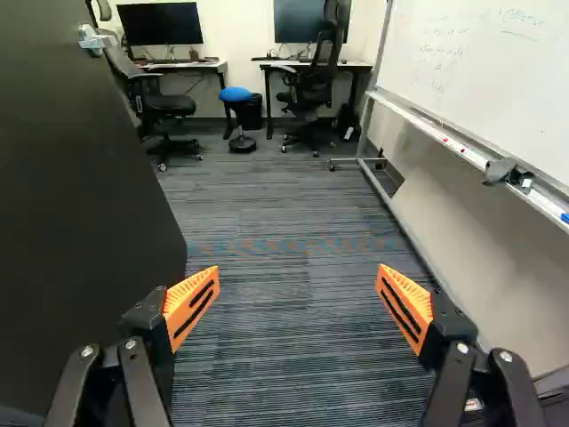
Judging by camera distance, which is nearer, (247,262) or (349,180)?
(247,262)

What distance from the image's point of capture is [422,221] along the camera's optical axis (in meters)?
1.301

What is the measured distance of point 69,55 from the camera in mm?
464

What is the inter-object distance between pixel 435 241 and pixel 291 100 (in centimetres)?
187.3

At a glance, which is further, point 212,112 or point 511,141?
point 212,112

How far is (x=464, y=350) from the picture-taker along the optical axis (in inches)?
4.05

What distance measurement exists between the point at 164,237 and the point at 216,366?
22.86 inches

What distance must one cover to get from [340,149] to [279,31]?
1429mm

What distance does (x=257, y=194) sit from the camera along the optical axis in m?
1.792

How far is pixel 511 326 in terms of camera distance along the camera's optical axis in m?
0.777

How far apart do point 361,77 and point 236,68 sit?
157.0 centimetres

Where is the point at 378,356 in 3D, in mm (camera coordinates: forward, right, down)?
(891, 366, 565)

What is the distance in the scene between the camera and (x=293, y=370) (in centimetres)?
85.4

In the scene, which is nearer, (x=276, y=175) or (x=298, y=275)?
(x=298, y=275)

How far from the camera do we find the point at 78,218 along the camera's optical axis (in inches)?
17.93

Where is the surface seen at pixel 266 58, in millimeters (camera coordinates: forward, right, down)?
(2568, -308, -1995)

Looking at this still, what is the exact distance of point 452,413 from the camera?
76mm
